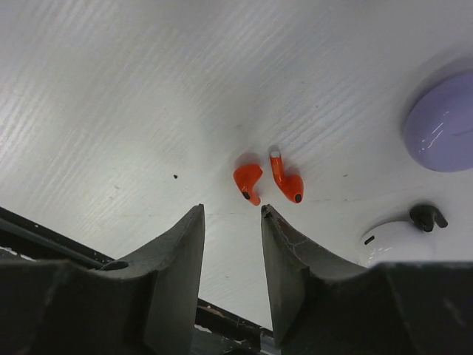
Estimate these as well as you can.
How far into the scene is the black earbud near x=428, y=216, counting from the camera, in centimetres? 17.8
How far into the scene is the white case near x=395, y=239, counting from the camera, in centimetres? 18.4
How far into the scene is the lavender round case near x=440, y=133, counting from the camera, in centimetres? 12.9
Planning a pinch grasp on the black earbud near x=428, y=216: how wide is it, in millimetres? 19
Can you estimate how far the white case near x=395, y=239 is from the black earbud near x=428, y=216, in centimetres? 2.4
